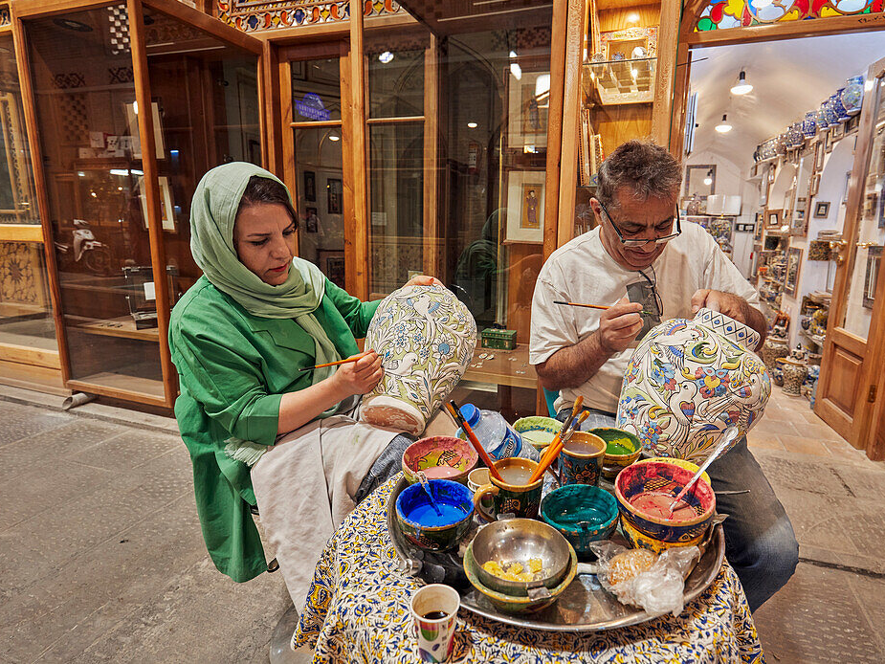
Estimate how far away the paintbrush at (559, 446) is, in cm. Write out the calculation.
Opposite edges: (583, 410), (529, 482)
Physical size across the line of sight ≈ 18.9 cm
Size in pixels = √((583 - 529)² + (482 - 410)²) = 90 px
Focal length ≈ 470 px
Depth = focal length × physical size / size in pixels = 470 × 18.9 / 90 = 98.7 cm
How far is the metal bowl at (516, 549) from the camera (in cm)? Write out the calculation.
Opposite edges: (470, 553), (574, 553)
Physical size across the line of sight ≈ 18.9 cm
Size in pixels = 574 - 470 = 104 px
Depth = focal length × physical size / size in pixels = 470 × 18.9 / 104 = 85.4 cm
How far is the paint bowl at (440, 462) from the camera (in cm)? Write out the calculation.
Opposite edges: (402, 459), (478, 459)
Physical size across the line of sight ≈ 18.7 cm
Size in pixels = 478 - 402 = 76 px
Depth = focal length × physical size / size in pixels = 470 × 18.7 / 76 = 115.6 cm
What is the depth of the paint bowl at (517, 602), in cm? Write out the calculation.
Opposite edges: (463, 563), (576, 572)
Physical size across the line of sight ≈ 18.0 cm
Size in pixels = √((576 - 463)² + (572 - 563)²) = 113 px
Depth = focal length × physical size / size in pixels = 470 × 18.0 / 113 = 74.9 cm
